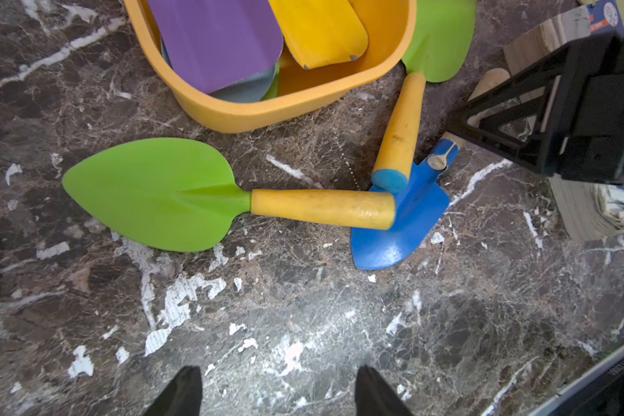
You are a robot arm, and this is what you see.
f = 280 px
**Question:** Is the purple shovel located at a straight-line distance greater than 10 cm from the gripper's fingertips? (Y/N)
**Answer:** Y

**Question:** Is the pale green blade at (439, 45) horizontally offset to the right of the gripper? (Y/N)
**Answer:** Y

